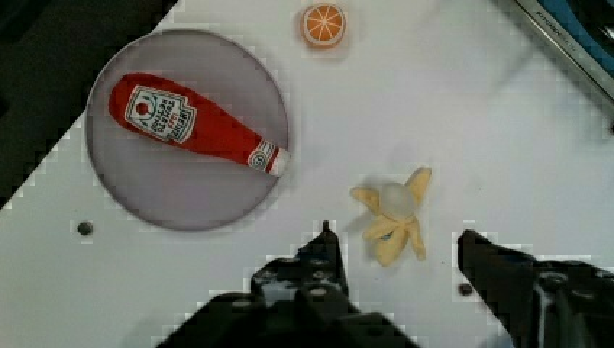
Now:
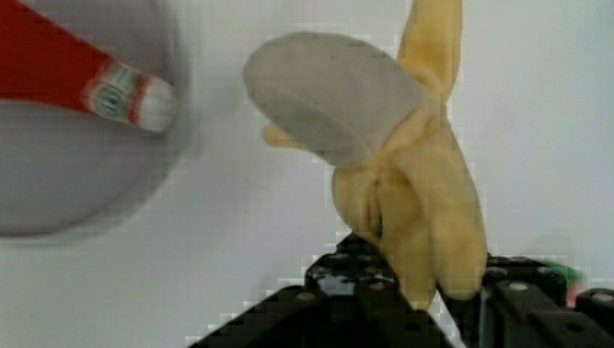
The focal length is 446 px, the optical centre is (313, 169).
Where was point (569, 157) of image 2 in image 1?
[387, 110]
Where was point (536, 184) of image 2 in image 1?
[368, 124]
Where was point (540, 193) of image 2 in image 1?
[370, 129]
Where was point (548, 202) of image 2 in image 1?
[373, 134]
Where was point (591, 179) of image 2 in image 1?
[398, 123]
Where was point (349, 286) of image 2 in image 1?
on the gripper
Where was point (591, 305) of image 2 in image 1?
on the gripper
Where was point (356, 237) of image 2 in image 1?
on the gripper
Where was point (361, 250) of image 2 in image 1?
on the gripper
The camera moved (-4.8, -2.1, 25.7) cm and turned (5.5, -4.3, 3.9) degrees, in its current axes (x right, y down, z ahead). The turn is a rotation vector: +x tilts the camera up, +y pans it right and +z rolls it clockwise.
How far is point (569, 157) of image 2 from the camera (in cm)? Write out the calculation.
Same point in image 1: (387, 110)
Lens distortion: small
With the camera's turn undone = (387, 110) rotated by (-5.5, 4.3, -3.9) degrees = (418, 147)
Shift in x = 418 - 569 = -151 px
Pixels from centre = 418 - 313 = 105 px
Depth = (focal length × move right - pixels from centre × move ahead) / shift = (446 × (-4.8) - 105 × 25.7) / (-151) = (-2140.8 - 2698.5) / (-151) = -4839.3 / (-151) = 32.0 cm
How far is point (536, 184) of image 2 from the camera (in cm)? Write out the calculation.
Same point in image 1: (368, 124)
Lens distortion: small
With the camera's turn undone = (368, 124) rotated by (-5.5, 4.3, -3.9) degrees = (400, 162)
Shift in x = 400 - 536 = -136 px
Pixels from centre = 400 - 313 = 87 px
Depth = (focal length × move right - pixels from centre × move ahead) / shift = (446 × (-4.8) - 87 × 25.7) / (-136) = (-2140.8 - 2235.9) / (-136) = -4376.7 / (-136) = 32.2 cm
